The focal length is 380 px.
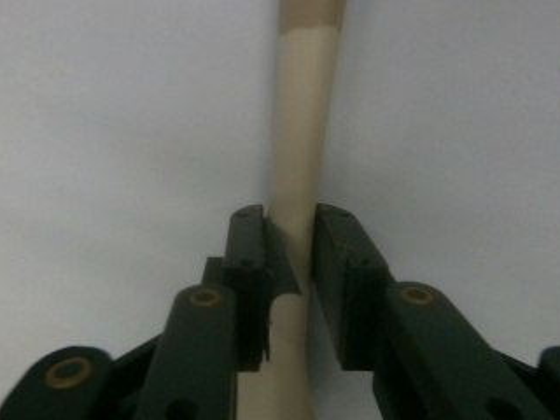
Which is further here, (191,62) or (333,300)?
(191,62)

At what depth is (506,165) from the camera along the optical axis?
4.71 inches

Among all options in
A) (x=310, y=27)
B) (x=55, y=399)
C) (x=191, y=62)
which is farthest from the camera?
(x=191, y=62)

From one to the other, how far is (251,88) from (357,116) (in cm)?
3.4

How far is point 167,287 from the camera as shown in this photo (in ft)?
0.412

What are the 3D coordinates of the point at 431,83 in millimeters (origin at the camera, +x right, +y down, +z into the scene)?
(45, -38, 116)

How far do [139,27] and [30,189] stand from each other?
0.214 feet

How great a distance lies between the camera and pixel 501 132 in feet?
0.387

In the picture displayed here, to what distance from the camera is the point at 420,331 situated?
62 mm

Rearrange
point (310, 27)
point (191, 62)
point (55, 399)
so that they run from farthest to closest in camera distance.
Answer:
point (191, 62), point (310, 27), point (55, 399)

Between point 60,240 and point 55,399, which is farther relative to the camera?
point 60,240

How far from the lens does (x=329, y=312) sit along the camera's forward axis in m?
0.085

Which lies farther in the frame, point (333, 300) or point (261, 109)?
point (261, 109)

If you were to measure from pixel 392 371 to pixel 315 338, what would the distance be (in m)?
0.060

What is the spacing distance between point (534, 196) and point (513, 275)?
26 mm

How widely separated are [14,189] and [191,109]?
0.225 feet

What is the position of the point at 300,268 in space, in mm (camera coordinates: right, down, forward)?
(5, 15, 100)

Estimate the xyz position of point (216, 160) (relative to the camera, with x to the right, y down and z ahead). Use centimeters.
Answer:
(-2.0, -1.5, 11.6)

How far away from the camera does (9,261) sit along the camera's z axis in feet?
0.421

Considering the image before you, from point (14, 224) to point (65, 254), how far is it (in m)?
0.021

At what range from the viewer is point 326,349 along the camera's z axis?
0.130 meters

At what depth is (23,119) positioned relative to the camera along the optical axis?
119mm

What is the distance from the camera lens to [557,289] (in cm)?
12.6
